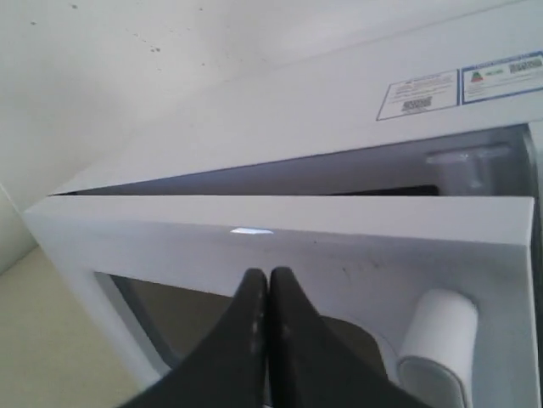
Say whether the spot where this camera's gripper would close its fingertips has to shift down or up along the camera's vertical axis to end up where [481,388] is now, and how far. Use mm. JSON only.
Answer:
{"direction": "down", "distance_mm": 45}

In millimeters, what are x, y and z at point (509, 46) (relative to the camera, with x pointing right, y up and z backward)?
(164, 96, -289)

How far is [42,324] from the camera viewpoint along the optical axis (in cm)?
67.9

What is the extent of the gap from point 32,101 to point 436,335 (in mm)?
824

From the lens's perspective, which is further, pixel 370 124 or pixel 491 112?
pixel 370 124

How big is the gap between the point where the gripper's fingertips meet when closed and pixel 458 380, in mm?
63

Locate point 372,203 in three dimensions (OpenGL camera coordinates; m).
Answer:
(0.042, -0.007, -0.173)

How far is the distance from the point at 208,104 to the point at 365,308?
357 millimetres

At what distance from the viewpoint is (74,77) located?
2.296 ft

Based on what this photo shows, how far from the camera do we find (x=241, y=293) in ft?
0.324

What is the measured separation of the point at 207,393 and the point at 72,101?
76.6 centimetres

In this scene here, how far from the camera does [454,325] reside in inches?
5.40

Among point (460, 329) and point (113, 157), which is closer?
point (460, 329)

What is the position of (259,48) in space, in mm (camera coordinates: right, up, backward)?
(-14, 181, -549)

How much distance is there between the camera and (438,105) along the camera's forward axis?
0.242 metres

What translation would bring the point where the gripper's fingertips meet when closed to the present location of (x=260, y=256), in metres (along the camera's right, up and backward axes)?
(-0.004, -0.001, -0.077)

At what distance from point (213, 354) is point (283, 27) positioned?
1.648 feet

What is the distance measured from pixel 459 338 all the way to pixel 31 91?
2.686ft

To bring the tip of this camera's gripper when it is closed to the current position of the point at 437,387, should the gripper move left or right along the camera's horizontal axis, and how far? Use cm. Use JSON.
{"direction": "right", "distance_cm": 5.2}

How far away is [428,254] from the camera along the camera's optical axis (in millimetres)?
146

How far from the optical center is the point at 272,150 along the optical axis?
27.5cm

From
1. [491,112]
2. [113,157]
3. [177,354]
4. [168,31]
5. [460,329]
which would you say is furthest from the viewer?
[168,31]

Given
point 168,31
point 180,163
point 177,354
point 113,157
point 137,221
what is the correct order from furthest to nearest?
point 168,31
point 113,157
point 177,354
point 180,163
point 137,221

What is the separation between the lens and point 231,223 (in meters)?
0.204

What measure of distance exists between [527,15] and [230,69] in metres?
0.356

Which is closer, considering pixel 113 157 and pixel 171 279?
pixel 171 279

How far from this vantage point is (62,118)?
76.1cm
